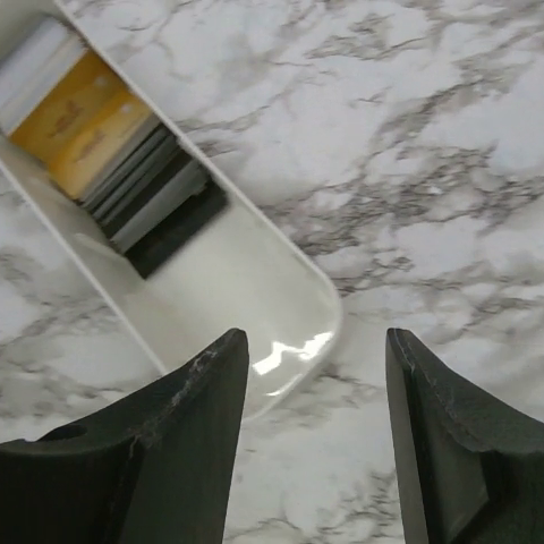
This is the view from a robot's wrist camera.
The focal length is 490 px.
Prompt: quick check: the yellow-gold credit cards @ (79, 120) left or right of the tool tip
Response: left

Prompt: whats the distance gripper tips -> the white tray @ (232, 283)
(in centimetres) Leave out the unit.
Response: 21.8

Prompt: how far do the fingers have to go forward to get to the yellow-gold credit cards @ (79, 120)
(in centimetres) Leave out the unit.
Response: 25.3

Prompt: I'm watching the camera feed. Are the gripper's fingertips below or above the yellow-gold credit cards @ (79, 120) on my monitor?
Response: below

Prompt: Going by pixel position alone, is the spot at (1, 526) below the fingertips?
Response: yes

